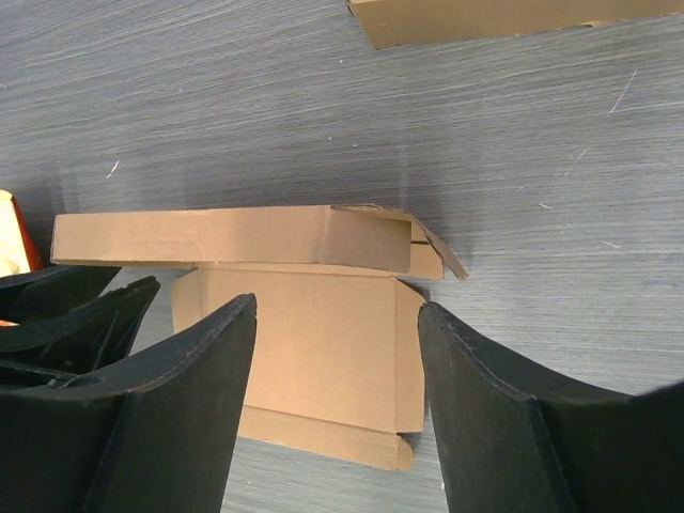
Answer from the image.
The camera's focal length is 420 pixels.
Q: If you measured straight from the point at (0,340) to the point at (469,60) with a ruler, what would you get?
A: 0.34 m
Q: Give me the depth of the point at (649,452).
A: 0.04 m
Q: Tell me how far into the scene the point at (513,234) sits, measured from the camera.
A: 0.29 m
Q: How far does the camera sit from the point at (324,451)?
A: 0.37 m
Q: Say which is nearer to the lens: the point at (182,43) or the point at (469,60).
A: the point at (469,60)
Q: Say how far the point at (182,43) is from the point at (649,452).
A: 0.42 m
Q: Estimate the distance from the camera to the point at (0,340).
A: 0.23 m
